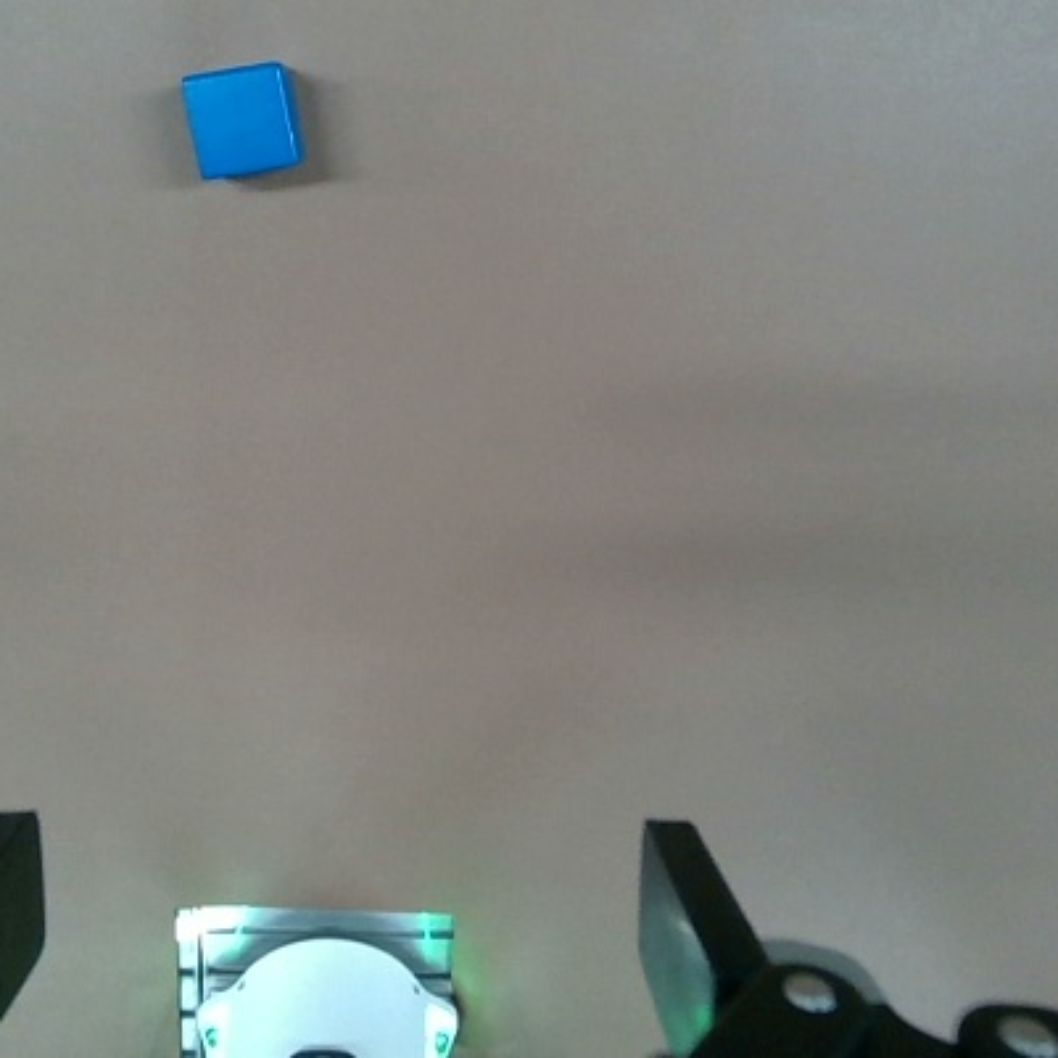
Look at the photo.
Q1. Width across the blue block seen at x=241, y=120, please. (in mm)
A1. approx. 54 millimeters

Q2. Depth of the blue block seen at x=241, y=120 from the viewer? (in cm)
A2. approx. 49.8 centimeters

